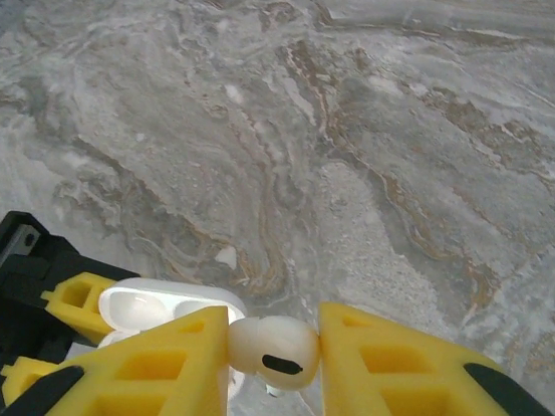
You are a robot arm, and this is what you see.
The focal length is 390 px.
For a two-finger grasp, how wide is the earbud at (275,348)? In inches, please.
0.8 in

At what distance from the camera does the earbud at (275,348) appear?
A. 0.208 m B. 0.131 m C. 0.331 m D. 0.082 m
D

